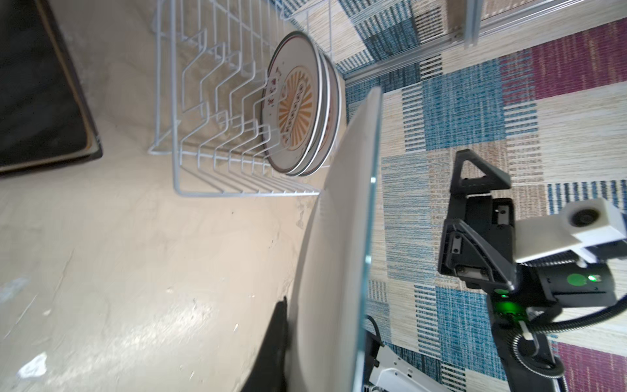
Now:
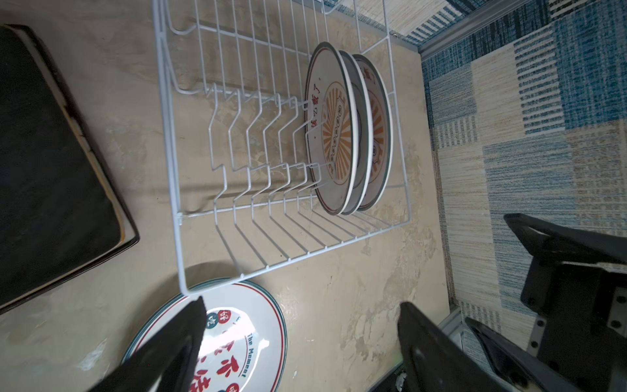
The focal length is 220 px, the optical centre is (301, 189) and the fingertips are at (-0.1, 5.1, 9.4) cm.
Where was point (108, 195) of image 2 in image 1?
[76, 99]
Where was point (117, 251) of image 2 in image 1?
[75, 160]
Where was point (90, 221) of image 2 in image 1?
[50, 120]
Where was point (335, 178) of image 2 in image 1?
[288, 146]
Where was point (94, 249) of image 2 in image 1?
[54, 146]
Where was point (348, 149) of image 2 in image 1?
[307, 118]
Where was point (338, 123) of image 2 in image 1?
[298, 99]
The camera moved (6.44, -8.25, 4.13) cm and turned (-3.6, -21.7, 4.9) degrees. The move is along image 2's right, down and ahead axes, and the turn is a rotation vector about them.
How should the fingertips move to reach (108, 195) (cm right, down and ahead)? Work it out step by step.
Same point in image 1: (76, 99)
Lens distortion: small
Without the rotation = (76, 99) rotated by (3.6, 21.7, -4.9) degrees = (195, 119)
Parallax in x = 195 - 108 = 87 px
Pixels from centre = 195 - 301 = -106 px
Depth = (focal length * move right - pixels from centre * move ahead) / parallax = (220 * 6.44 - (-106) * 4.13) / 87 = (1416.8 - (-437.78)) / 87 = 1854.58 / 87 = 21.3 cm
Right of the camera = (x - centre x) * depth / focal length = (108 - 301) * 21.3 / 220 = -18.7 cm
Down from the camera = (y - centre y) * depth / focal length = (195 - 189) * 21.3 / 220 = 0.6 cm
Offset = (right, down, depth) - fingertips = (-18.7, 0.6, 21.3) - (-0.1, 5.1, 9.4) = (-18.6, -4.5, 11.9) cm
Between the fingers? no
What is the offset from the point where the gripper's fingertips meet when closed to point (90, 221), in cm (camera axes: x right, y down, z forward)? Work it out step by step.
Same point in image 1: (50, 120)
Lens distortion: small
Without the rotation = (50, 120) rotated by (3.6, 21.7, -4.9) degrees = (183, 138)
Parallax in x = 183 - 90 = 93 px
Pixels from centre = 183 - 301 = -118 px
Depth = (focal length * move right - pixels from centre * move ahead) / parallax = (220 * 6.44 - (-118) * 4.13) / 93 = (1416.8 - (-487.34)) / 93 = 1904.14 / 93 = 20.5 cm
Right of the camera = (x - centre x) * depth / focal length = (90 - 301) * 20.5 / 220 = -19.7 cm
Down from the camera = (y - centre y) * depth / focal length = (221 - 189) * 20.5 / 220 = 3.0 cm
Offset = (right, down, depth) - fingertips = (-19.7, 3.0, 20.5) - (-0.1, 5.1, 9.4) = (-19.6, -2.1, 11.1) cm
Between the fingers? no
